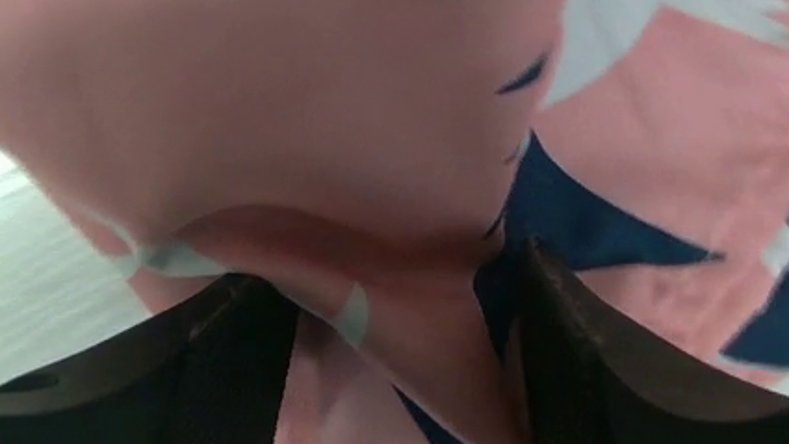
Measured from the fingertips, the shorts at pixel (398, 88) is 0.041 m away.
